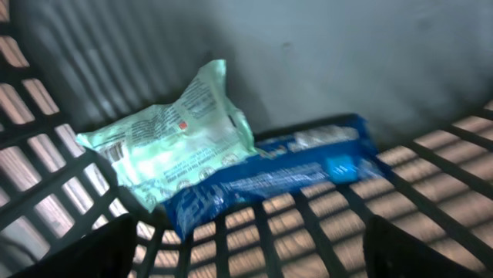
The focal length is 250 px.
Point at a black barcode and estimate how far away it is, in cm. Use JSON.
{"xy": [112, 151], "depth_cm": 18.1}
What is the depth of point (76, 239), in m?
0.163
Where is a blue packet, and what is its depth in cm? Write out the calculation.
Location: (327, 153)
Edges: (165, 207), (374, 143)
Size in pixels = √((374 - 165)² + (207 - 143)²) = 219 px
Real size ≈ 17.4 cm
Depth = focal length × real size / size in pixels = 250 × 17.4 / 219 = 19.9 cm
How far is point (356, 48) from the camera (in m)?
0.201
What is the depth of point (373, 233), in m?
0.088
